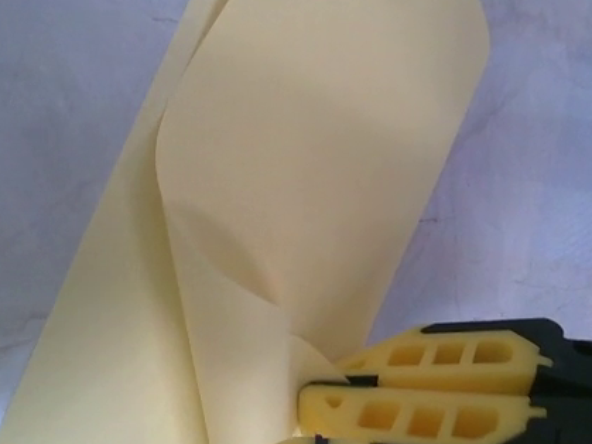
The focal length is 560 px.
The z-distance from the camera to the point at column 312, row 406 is 143 mm.
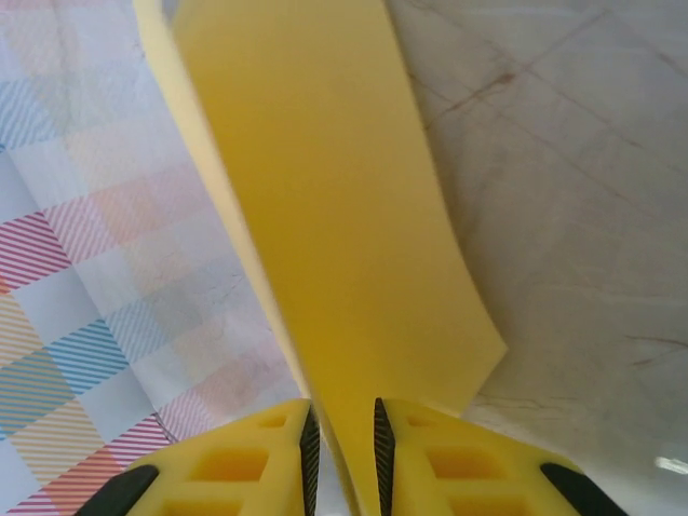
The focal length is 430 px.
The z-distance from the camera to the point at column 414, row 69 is 72 mm.
